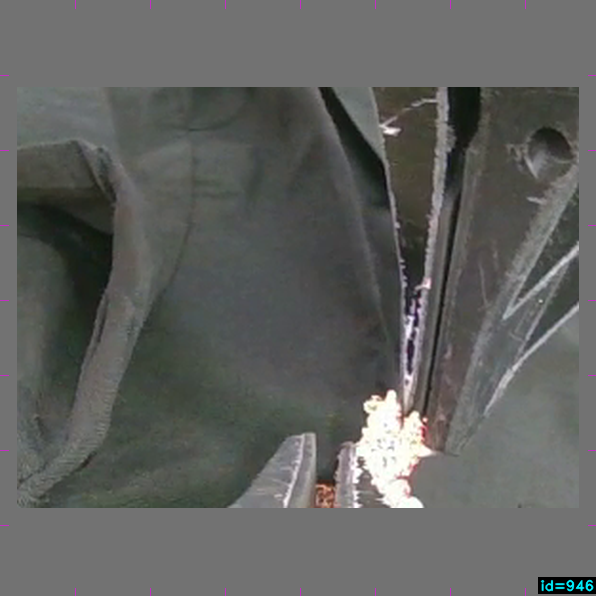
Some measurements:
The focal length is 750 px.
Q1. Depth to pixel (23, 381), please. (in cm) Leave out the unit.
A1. 21.1

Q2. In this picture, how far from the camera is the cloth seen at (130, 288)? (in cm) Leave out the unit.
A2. 23.8

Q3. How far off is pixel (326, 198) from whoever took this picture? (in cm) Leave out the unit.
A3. 27.6

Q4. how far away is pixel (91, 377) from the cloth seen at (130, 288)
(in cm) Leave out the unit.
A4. 3.2

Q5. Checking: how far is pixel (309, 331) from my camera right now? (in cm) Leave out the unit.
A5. 25.9

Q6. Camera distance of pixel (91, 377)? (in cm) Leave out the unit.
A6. 22.1

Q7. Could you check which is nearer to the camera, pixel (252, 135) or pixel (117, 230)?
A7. pixel (117, 230)

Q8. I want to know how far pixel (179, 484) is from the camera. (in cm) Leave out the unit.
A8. 21.9

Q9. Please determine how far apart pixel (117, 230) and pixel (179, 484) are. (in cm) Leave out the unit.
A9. 8.3

